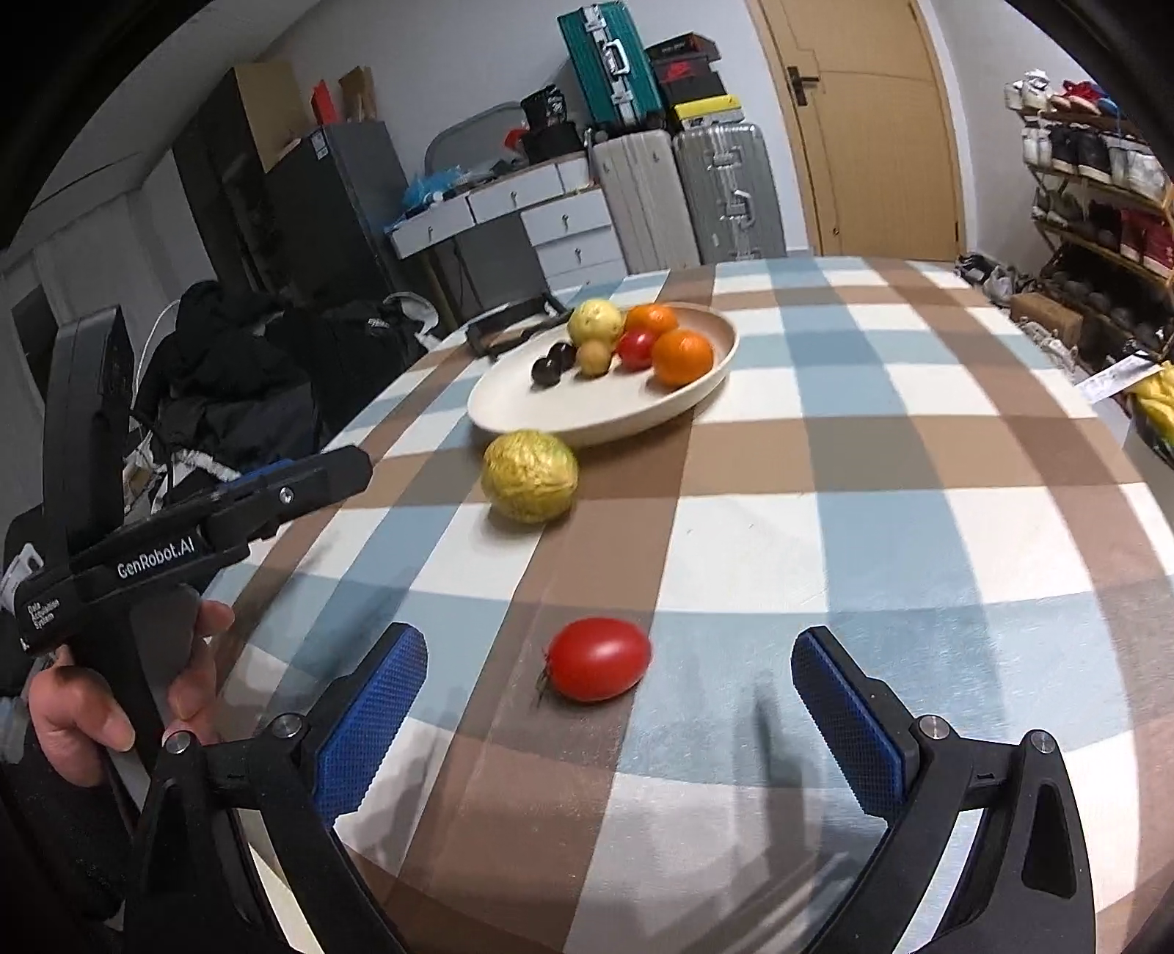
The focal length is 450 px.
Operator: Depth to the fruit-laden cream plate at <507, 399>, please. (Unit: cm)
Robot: 35.2 cm from the camera.
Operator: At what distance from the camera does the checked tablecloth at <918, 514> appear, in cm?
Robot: Maybe 17.2 cm.
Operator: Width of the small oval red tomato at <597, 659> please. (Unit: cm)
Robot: About 3.7 cm.
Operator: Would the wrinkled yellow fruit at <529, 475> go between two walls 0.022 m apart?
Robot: no
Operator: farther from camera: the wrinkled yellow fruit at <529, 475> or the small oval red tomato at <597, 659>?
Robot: The wrinkled yellow fruit, it's more distant.
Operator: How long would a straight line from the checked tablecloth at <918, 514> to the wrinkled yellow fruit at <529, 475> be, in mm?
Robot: Best guess: 185 mm.
